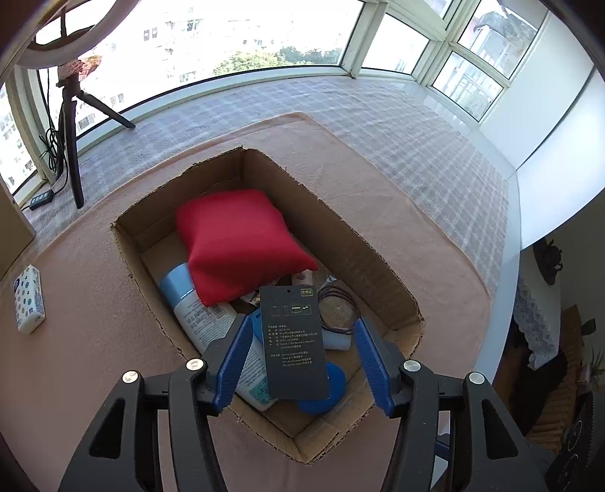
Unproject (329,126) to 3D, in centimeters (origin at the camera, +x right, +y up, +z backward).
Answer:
(5.1, 25.0, -39.8)

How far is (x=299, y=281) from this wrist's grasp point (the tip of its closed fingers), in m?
0.088

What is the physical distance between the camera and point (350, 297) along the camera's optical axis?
23.3 cm

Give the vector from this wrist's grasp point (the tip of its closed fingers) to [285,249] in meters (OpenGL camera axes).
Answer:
(-0.015, 0.040, -0.067)

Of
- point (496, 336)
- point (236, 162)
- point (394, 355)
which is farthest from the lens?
point (496, 336)

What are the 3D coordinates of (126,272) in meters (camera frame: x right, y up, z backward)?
(-0.190, -0.017, -0.195)

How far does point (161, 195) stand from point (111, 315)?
133 mm

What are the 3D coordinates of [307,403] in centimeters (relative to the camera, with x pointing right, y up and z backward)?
(0.3, -12.5, -17.0)

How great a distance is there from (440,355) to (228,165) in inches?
13.15

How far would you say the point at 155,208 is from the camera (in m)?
0.186

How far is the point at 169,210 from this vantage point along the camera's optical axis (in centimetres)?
20.2

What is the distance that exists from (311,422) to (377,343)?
0.484 feet

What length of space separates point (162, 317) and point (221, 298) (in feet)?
0.168

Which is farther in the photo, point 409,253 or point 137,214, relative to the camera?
point 409,253

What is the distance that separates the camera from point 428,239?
1.032 ft

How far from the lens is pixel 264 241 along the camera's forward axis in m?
0.191

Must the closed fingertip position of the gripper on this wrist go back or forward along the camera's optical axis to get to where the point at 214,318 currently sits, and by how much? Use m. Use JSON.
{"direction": "forward", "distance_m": 0.040}

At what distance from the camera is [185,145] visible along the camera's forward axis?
295mm

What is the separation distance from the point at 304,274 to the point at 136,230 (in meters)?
0.172

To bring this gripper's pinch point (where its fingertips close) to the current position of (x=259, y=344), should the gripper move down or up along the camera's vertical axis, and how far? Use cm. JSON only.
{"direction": "down", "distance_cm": 3.6}

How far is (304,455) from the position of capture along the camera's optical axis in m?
0.129

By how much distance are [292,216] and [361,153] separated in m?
0.229

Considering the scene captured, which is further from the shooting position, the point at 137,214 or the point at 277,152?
the point at 277,152

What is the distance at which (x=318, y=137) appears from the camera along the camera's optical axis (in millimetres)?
364

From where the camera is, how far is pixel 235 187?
255 millimetres

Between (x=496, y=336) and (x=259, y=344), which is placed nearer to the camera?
(x=259, y=344)

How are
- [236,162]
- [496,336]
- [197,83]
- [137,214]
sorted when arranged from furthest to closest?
1. [197,83]
2. [496,336]
3. [236,162]
4. [137,214]
